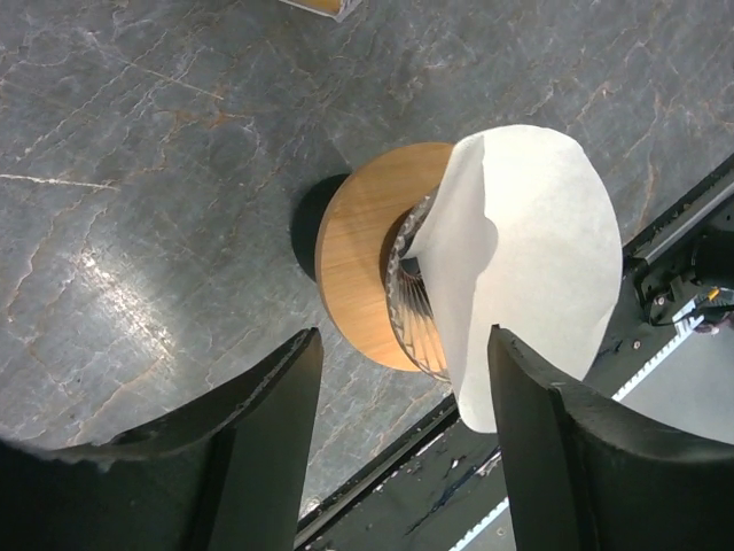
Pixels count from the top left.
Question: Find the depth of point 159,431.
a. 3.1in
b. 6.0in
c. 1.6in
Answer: a.

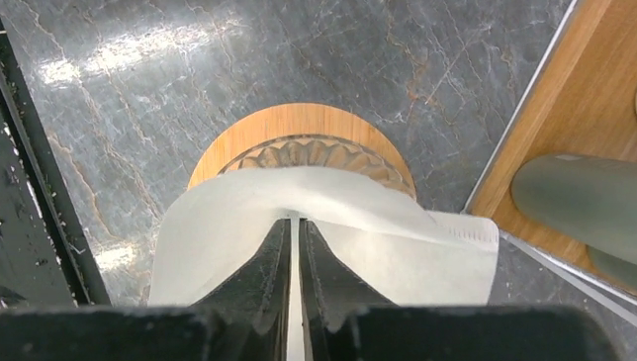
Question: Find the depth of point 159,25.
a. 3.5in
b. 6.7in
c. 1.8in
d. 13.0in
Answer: d.

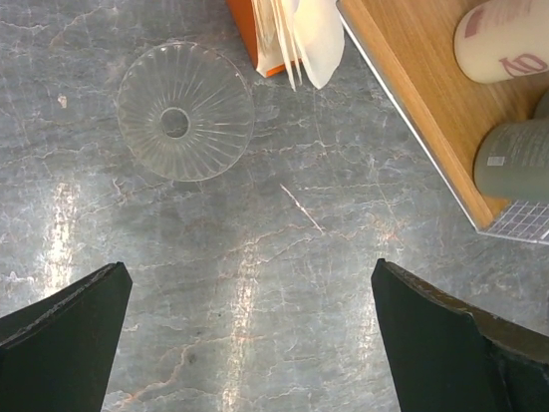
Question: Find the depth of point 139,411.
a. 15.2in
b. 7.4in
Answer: a.

